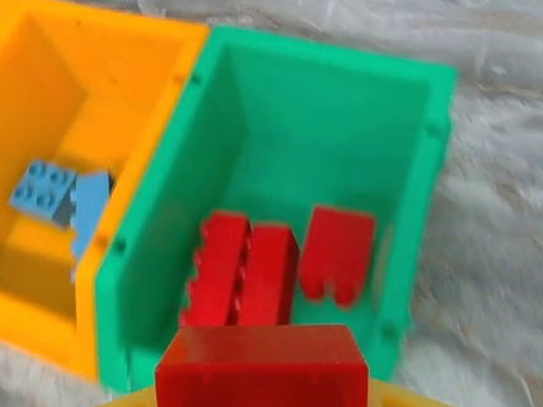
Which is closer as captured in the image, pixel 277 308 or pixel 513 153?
pixel 277 308

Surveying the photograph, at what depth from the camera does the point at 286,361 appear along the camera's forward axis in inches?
2.44

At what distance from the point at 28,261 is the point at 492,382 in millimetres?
264

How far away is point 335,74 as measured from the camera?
0.789ft

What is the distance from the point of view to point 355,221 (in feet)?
0.809

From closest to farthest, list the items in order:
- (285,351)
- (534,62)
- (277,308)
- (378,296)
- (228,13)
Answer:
(285,351)
(378,296)
(277,308)
(534,62)
(228,13)

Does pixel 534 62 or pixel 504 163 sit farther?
pixel 534 62

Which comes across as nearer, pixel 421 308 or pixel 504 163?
pixel 421 308

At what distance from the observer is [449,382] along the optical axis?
24.2 cm

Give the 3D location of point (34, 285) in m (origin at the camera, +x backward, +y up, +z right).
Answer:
(-0.284, -0.048, -0.139)

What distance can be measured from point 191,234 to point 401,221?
0.114 m

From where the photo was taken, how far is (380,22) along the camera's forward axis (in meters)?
0.344

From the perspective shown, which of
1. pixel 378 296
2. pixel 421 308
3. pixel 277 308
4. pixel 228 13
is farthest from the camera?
pixel 228 13

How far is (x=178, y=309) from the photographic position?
0.865ft

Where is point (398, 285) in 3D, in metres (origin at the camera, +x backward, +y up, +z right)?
(-0.187, -0.031, 0.048)

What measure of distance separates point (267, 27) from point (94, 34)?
127 millimetres

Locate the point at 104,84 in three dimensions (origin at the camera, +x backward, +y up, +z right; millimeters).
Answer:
(-319, 77, -108)

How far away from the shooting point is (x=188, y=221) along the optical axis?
255 millimetres

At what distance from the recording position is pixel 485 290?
0.259m

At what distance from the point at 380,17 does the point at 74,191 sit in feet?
0.761

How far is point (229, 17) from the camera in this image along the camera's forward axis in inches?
14.26

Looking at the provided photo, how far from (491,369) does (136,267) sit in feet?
0.581
